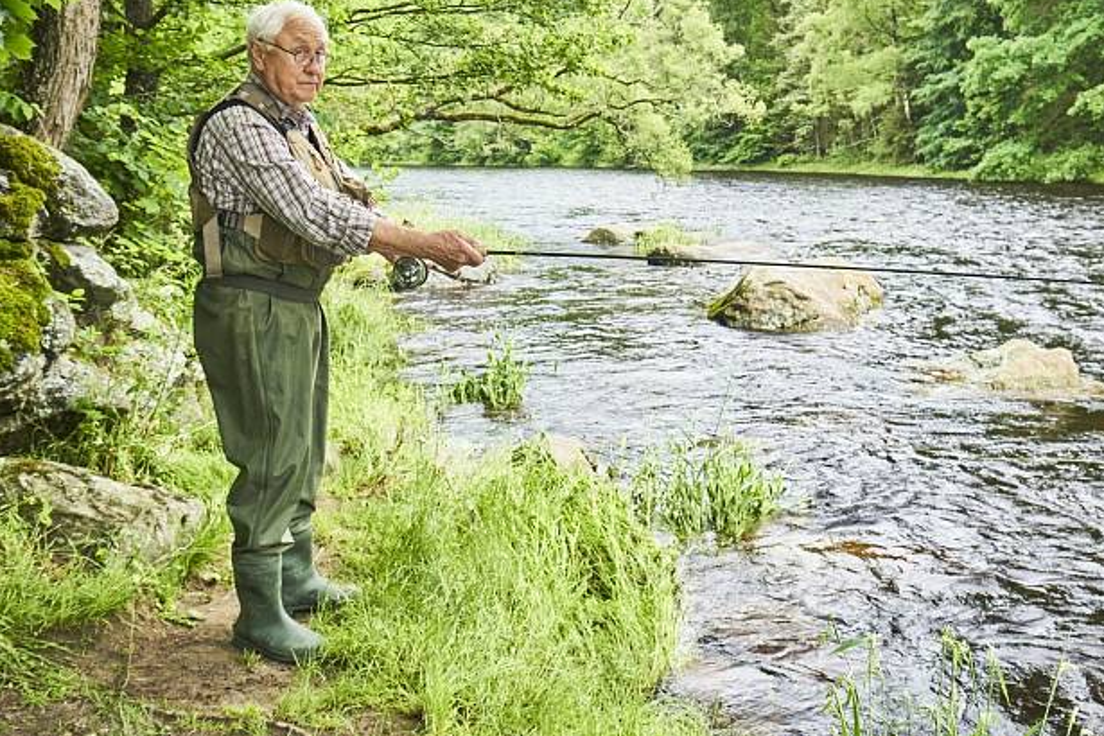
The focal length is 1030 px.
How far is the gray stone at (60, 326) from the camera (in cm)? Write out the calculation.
Opposite edges: (62, 296), (51, 356)
Real size ≈ 24.2 cm
Apparent size = √((62 − 51)² + (356 − 296)²) = 61 px
Distance from the camera = focal length × real size / apparent size = 1030 × 24.2 / 61 = 408.6 cm
